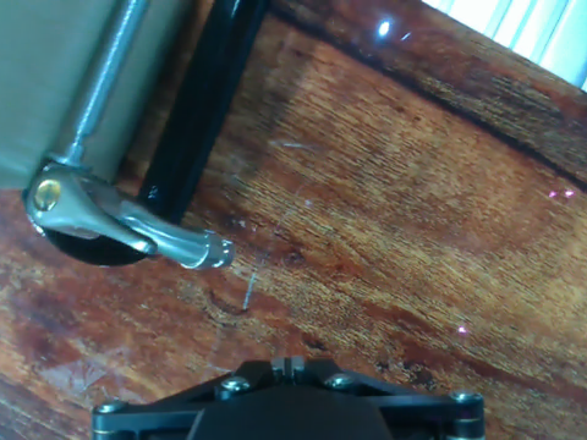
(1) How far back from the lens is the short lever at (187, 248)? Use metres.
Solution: 0.282
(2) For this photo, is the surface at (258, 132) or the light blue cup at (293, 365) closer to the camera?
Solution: not in view
